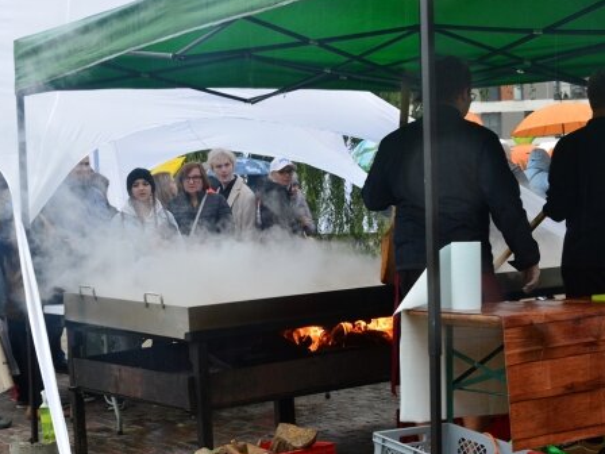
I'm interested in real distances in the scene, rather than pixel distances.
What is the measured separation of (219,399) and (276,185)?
17.2 ft

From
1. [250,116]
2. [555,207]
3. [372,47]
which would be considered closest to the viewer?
[555,207]

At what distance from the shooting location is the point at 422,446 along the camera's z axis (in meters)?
4.84

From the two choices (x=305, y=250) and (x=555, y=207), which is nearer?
(x=555, y=207)

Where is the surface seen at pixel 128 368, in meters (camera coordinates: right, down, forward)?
(-1.07, 0.87, 6.14)

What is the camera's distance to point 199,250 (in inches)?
283

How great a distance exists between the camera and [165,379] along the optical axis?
5.91 m

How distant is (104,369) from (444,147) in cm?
267

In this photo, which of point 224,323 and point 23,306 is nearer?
point 224,323

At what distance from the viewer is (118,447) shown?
7130 millimetres

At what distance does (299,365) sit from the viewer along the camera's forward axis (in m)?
6.07

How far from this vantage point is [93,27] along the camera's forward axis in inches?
215

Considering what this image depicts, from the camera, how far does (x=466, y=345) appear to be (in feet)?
15.3

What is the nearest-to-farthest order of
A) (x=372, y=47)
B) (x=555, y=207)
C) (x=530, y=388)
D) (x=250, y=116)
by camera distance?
(x=530, y=388)
(x=555, y=207)
(x=372, y=47)
(x=250, y=116)

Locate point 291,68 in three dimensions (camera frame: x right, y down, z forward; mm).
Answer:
(-83, -1113, 7149)

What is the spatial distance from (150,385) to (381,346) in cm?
153

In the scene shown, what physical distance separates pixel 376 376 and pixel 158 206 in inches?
134

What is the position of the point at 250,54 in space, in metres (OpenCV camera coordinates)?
(-0.34, -1.11, 6.56)

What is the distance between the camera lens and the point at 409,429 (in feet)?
15.8

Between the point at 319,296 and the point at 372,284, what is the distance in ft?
3.16

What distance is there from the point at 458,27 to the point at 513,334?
2860 millimetres

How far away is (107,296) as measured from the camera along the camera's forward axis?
248 inches
